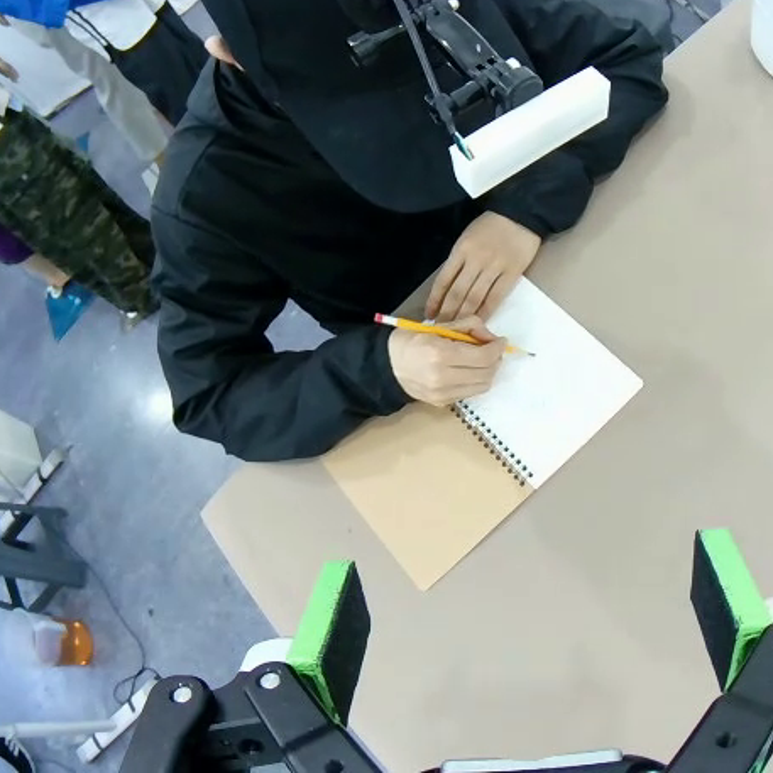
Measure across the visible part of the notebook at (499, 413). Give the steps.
True size ≈ 27.8 cm
Opposite edges: (372, 527), (589, 333)
Size in the image = √((589 − 372)² + (527 − 333)²) = 291 px
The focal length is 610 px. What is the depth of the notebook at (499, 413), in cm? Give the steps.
Depth = focal length × true size ÷ size in the image = 610 × 27.8 ÷ 291 = 58.3 cm
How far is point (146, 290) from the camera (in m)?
1.852
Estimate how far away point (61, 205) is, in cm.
142.5
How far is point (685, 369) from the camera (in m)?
0.541
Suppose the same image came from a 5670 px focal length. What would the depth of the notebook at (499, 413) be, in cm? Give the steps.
Depth = focal length × true size ÷ size in the image = 5670 × 27.8 ÷ 291 = 541.7 cm
